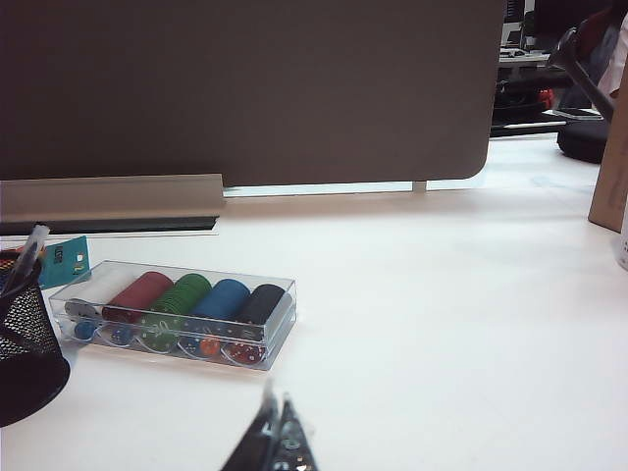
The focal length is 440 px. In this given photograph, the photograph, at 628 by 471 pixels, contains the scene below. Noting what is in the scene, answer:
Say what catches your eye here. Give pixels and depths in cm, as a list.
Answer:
- container [25, 339]: 32.0 cm

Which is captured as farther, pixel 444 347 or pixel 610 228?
pixel 610 228

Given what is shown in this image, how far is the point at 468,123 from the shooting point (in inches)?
27.01

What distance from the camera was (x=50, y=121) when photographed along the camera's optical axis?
0.683 metres

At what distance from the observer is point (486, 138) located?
698 mm

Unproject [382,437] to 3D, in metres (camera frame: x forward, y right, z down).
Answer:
(0.297, 0.041, 0.135)

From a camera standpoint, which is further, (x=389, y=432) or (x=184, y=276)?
(x=184, y=276)

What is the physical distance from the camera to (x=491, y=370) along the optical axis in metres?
0.350

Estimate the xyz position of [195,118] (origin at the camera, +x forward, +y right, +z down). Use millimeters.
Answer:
(681, -189, -176)

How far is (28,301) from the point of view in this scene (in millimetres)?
317

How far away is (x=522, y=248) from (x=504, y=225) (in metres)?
0.071

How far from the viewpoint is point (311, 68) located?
65.0 centimetres

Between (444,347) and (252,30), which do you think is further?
(252,30)

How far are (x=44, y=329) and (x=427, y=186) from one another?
1.914 feet

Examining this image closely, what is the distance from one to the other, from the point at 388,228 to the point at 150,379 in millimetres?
365

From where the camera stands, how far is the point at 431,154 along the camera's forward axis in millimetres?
708

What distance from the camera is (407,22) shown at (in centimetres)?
62.5

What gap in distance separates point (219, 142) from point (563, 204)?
0.530 meters
